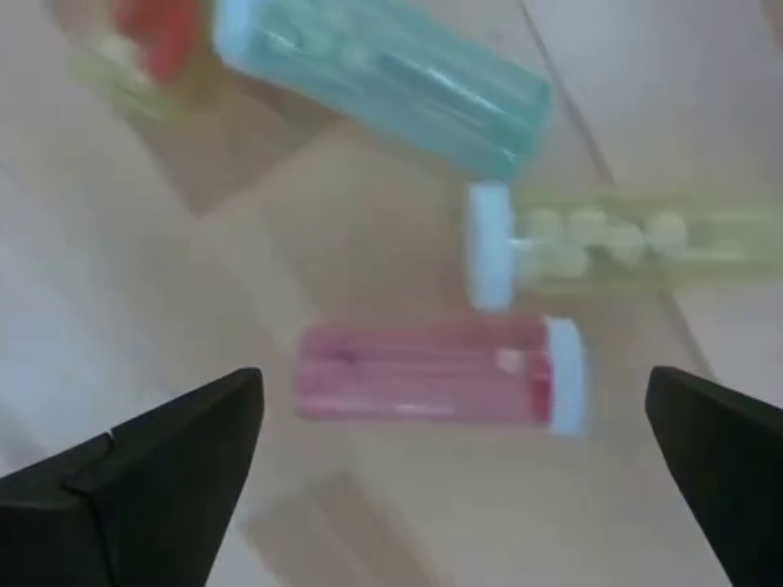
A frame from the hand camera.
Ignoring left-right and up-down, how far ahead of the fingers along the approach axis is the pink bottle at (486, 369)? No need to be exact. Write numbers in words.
Twenty-three millimetres
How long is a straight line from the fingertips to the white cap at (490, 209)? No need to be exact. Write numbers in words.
Thirty-six millimetres
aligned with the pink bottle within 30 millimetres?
Yep
